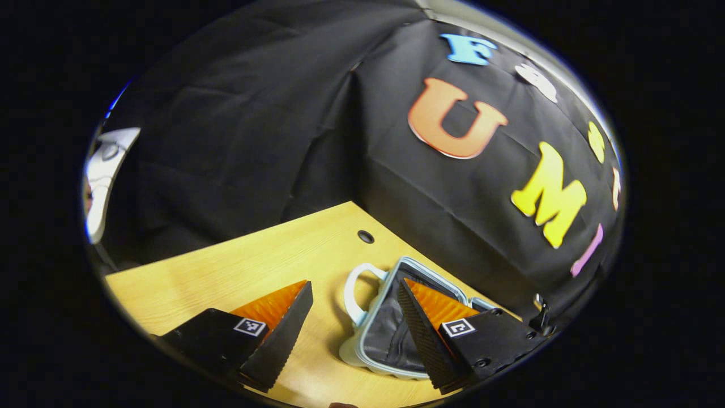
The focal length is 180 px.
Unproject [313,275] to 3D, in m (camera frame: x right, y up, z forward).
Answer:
(-0.076, -0.123, 0.256)

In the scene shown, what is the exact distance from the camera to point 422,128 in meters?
0.480

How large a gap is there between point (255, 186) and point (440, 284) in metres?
0.623

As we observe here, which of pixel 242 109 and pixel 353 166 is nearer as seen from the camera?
pixel 242 109

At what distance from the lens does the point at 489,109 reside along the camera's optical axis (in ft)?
1.284

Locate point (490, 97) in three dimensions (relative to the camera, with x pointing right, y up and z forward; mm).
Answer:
(441, 422, 377)

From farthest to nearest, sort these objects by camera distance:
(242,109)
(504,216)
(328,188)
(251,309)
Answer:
(328,188)
(504,216)
(242,109)
(251,309)

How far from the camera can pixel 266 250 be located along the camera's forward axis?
0.243 metres

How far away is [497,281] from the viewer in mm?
456

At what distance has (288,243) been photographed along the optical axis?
0.937 feet

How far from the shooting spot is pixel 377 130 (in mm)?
518

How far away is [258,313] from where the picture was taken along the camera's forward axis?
7.5cm

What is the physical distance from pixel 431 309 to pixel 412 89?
2.117ft

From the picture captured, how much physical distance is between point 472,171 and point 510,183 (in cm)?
14.0

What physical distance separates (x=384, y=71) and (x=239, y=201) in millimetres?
720

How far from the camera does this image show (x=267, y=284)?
0.193m

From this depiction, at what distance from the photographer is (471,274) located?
0.493 metres

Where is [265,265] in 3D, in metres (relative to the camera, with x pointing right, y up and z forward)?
(-0.138, -0.098, 0.220)

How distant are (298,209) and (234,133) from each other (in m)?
0.405

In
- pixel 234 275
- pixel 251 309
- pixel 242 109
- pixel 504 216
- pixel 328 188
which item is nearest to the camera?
pixel 251 309

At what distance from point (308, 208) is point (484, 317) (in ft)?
2.178

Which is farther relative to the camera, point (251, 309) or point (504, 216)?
point (504, 216)

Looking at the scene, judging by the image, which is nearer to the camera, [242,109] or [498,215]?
[242,109]
